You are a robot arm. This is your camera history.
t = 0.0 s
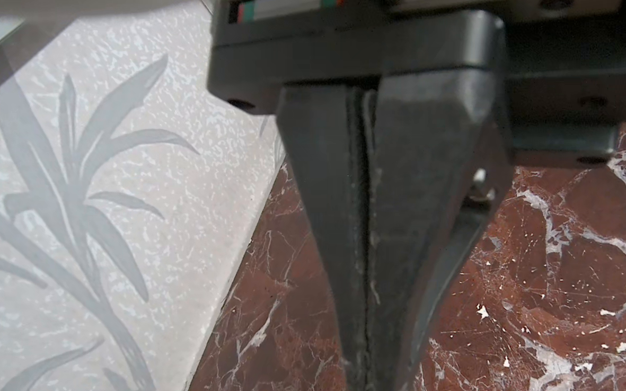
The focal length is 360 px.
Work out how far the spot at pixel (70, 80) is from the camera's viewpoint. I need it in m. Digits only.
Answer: 0.520
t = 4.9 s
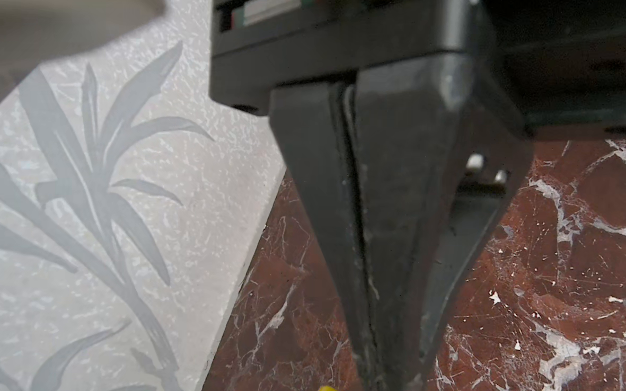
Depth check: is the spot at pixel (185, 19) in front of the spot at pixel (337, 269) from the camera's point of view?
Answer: no
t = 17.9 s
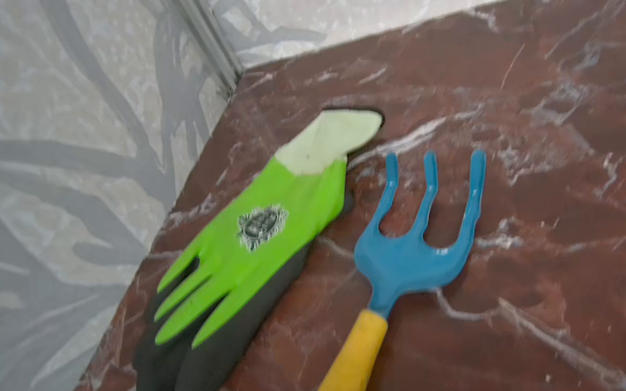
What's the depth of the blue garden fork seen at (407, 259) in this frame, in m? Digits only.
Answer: 0.210
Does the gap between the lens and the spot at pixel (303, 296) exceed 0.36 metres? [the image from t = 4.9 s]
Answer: yes
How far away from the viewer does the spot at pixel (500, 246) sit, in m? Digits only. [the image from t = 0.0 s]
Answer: 0.352
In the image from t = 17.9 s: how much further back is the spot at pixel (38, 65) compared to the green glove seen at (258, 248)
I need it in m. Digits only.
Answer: 0.098
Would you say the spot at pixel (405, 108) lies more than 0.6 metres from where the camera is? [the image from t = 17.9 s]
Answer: no
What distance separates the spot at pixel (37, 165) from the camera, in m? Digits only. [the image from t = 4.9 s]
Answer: 0.463
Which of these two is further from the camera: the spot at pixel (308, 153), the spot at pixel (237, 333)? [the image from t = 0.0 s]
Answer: spot at pixel (237, 333)
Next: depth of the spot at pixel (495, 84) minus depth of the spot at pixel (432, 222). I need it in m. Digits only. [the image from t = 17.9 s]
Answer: 0.064
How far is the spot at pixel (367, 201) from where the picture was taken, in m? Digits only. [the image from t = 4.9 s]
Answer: 0.074
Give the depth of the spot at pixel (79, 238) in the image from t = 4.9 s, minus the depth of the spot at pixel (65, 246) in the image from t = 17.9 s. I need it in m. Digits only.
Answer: 0.133
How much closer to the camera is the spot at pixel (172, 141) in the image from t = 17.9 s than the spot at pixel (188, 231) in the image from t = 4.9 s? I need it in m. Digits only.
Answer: 0.124
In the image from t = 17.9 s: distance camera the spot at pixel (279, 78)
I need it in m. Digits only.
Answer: 0.455
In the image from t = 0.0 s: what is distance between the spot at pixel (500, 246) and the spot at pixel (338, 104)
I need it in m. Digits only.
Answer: 0.343
